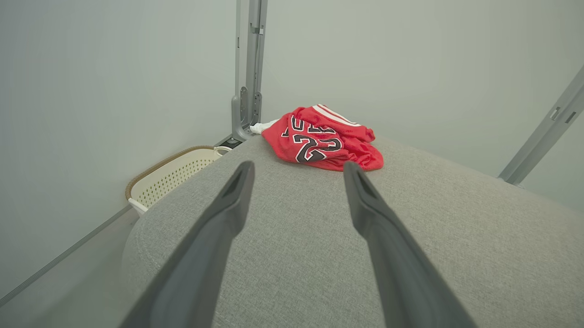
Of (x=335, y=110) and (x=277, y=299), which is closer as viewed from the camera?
(x=277, y=299)

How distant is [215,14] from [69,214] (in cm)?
60.7

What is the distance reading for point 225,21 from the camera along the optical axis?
0.666m

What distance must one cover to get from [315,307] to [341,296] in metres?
0.029

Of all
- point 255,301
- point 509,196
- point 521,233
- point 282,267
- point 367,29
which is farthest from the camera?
point 367,29

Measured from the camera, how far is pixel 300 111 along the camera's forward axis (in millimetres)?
439

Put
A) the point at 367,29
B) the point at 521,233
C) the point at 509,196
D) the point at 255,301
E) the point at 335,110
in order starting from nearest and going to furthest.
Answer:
the point at 255,301 < the point at 521,233 < the point at 509,196 < the point at 367,29 < the point at 335,110

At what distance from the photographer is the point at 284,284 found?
8.85 inches

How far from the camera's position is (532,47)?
1.703 feet

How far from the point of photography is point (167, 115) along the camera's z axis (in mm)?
592

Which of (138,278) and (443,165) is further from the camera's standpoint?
(443,165)

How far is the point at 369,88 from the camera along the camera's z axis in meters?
0.747

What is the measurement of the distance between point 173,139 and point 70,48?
1.035 ft

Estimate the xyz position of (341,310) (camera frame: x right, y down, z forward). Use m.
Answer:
(0.049, 0.148, 0.211)

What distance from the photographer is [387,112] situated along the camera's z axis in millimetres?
757

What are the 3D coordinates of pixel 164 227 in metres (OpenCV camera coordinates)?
(-0.155, 0.086, 0.271)

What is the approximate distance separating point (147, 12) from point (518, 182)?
3.650ft

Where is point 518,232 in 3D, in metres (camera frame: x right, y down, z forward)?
(0.332, 0.108, 0.307)

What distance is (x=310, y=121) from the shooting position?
42.3 centimetres

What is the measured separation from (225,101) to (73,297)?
657 mm

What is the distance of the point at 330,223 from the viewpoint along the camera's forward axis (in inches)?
11.11

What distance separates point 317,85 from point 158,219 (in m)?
0.700

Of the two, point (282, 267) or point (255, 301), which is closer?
point (255, 301)
